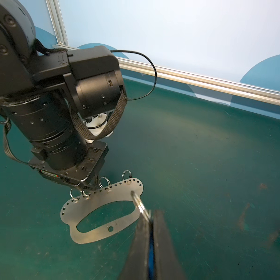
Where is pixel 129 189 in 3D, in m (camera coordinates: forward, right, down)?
(0.322, -0.020, 0.090)

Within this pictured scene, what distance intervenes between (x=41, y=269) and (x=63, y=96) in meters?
0.231

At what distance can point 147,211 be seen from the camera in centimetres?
28.5

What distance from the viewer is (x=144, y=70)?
0.570 meters

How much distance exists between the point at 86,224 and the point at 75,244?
0.091 feet

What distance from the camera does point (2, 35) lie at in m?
0.116

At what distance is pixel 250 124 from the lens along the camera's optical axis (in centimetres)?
45.7

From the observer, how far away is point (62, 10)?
25.82 inches

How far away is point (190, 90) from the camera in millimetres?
575

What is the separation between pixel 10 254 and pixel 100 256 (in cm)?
13.3

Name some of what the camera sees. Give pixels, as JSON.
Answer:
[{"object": "keys", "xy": [138, 202]}]

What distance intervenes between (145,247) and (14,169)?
0.398m

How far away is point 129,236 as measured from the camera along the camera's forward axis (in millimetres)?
265

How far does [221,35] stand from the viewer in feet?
1.431

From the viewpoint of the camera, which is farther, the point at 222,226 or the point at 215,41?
the point at 215,41

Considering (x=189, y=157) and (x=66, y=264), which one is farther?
(x=189, y=157)

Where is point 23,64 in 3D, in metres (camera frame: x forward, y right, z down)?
(0.131, -0.095, -0.058)

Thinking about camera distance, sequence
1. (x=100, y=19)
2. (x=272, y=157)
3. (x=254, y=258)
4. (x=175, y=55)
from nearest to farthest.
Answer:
(x=254, y=258)
(x=272, y=157)
(x=175, y=55)
(x=100, y=19)
